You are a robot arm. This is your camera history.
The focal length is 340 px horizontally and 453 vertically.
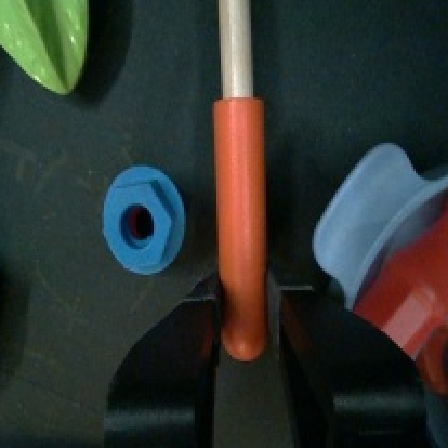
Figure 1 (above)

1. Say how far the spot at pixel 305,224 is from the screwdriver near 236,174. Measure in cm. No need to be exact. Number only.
5
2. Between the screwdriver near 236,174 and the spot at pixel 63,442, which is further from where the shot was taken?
spot at pixel 63,442
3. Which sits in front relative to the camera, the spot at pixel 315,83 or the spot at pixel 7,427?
spot at pixel 315,83
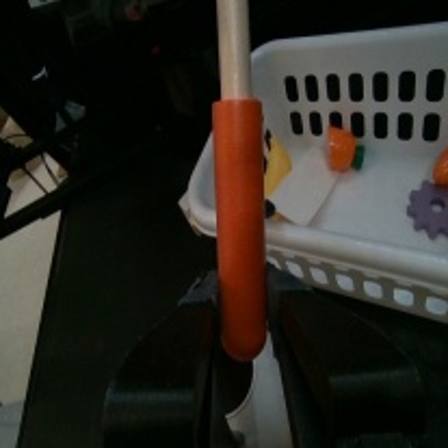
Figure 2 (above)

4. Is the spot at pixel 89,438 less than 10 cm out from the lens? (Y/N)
N.
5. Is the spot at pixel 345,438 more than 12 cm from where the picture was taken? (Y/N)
N.
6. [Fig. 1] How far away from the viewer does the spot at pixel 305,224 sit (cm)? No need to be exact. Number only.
15
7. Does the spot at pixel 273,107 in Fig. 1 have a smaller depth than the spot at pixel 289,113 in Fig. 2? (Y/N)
Y.
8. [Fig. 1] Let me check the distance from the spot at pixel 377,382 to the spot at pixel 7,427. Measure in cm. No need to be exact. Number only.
18
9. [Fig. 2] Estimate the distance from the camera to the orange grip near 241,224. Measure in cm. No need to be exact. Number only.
12
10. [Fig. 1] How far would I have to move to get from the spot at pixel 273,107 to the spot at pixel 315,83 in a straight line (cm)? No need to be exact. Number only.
2
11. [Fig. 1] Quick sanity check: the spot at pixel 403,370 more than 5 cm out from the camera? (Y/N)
Y.
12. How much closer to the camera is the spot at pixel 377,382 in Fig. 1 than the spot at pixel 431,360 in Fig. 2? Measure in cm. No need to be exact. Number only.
21
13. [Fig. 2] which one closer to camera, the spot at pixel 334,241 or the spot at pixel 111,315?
spot at pixel 334,241
